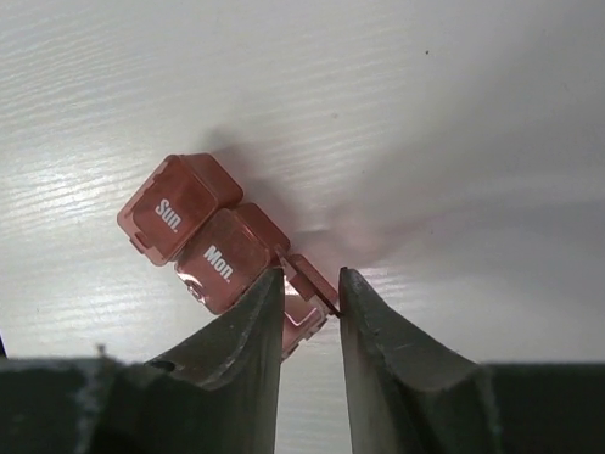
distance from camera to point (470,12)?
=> The depth is 146 mm.
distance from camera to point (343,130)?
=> The depth is 171 mm.
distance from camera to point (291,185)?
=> The depth is 184 mm.
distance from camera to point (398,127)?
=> The depth is 163 mm.
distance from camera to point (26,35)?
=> The depth is 219 mm.
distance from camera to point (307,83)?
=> The depth is 172 mm.
